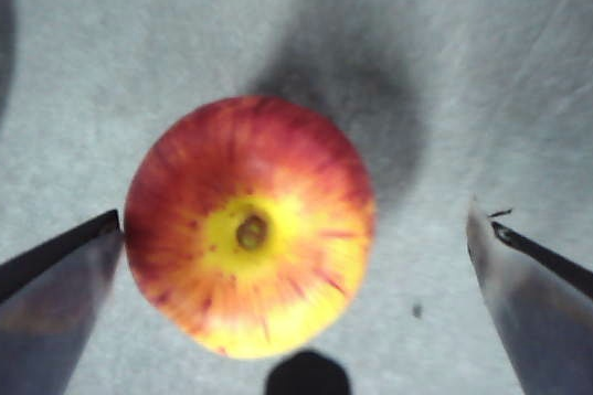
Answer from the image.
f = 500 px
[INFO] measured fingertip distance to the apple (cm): 1.6
